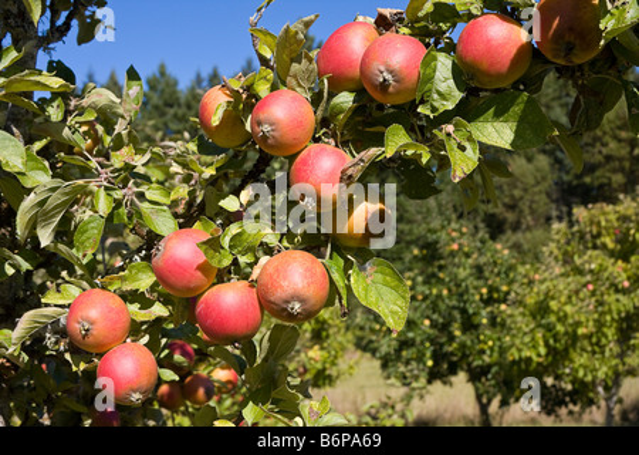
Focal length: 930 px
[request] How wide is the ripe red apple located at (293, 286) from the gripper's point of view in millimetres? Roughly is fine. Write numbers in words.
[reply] Sixty-six millimetres
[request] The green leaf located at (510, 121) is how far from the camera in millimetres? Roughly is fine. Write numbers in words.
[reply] Eight hundred forty-eight millimetres
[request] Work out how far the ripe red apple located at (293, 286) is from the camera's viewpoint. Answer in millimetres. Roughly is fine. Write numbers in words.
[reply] Eight hundred forty-one millimetres
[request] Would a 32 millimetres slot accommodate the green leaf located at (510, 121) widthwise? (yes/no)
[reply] No
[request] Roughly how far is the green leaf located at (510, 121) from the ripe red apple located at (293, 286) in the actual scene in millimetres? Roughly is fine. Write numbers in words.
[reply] Two hundred forty-nine millimetres
